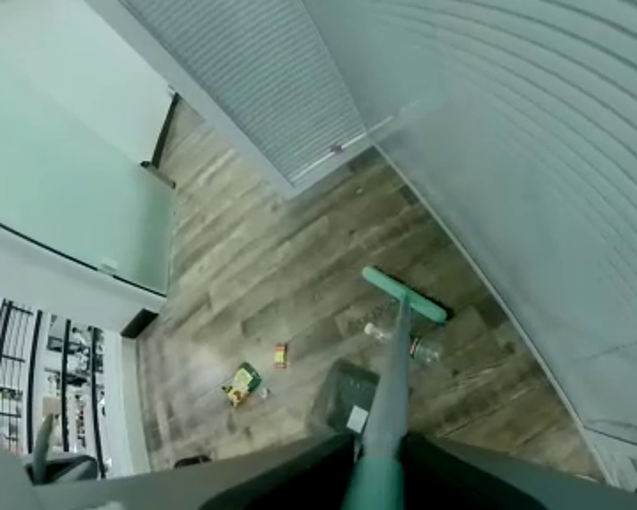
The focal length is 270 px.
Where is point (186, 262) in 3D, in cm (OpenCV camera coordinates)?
(-73.3, 2.6, 148.0)

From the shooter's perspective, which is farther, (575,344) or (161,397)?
(161,397)

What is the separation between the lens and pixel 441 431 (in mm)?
525

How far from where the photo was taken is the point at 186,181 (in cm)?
201.5

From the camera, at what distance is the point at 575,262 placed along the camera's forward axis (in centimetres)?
26.2

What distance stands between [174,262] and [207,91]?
1.040 m

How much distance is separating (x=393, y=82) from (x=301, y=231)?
65.8 cm

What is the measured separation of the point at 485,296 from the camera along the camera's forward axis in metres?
0.626

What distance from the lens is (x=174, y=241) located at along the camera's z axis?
1.678 meters

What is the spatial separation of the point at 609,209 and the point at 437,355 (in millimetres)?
553

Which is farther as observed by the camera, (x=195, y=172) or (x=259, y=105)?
(x=195, y=172)

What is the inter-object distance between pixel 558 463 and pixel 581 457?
0.063 metres

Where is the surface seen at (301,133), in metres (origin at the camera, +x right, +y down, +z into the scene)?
(-0.076, -0.470, 1.040)

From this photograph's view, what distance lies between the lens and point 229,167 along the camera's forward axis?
1724 millimetres

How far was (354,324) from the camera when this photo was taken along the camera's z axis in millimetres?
791

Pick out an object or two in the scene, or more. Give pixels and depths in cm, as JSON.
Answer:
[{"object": "green broom handle", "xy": [384, 432], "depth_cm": 9.0}]

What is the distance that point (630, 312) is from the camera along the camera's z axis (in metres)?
0.176

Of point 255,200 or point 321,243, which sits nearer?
point 321,243
